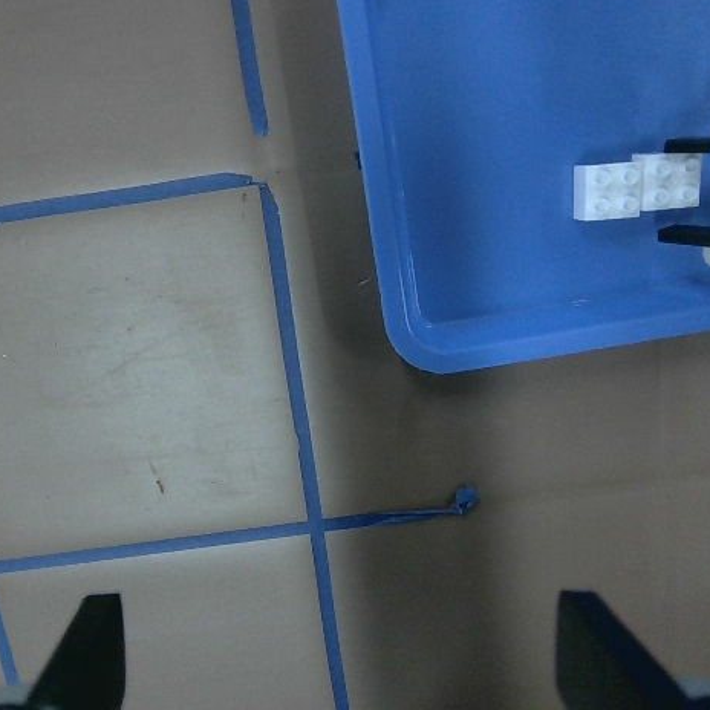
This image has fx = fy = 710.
Operator: sideways + vertical offset from gripper axis to the block at (606, 188)
[A] left by 0.17 m, up by 0.12 m
[B] left by 0.17 m, down by 0.12 m
[C] right by 0.17 m, up by 0.12 m
[D] right by 0.17 m, down by 0.12 m
Robot: C
Operator: Would the hand remain short of the block at (606, 188) following a 0.2 m forward move along its axis?
[A] Yes
[B] No
Robot: A
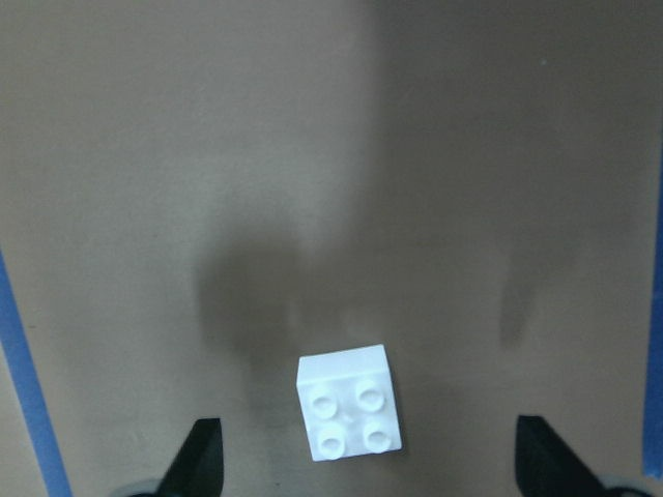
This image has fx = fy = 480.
Operator: sideways + vertical offset from gripper axis to the block
No need to be exact.
Robot: left by 0.01 m, up by 0.01 m
